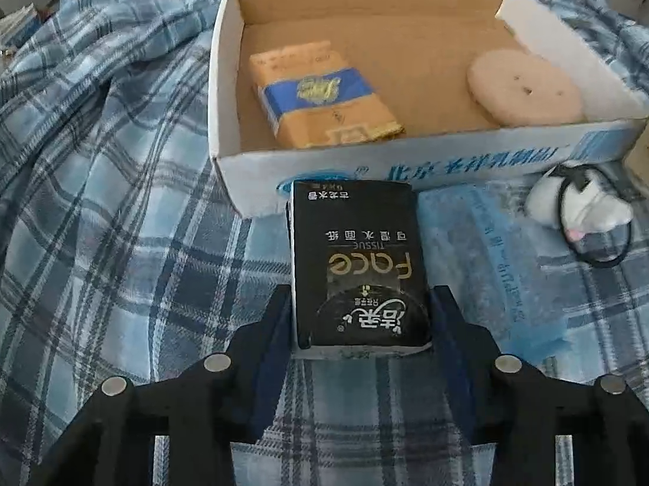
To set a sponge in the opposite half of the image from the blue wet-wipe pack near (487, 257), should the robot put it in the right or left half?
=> Left
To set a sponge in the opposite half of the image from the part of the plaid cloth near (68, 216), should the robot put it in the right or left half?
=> Right
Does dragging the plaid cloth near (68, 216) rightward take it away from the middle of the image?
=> No
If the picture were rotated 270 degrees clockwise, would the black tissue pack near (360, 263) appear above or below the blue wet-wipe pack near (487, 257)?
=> Below
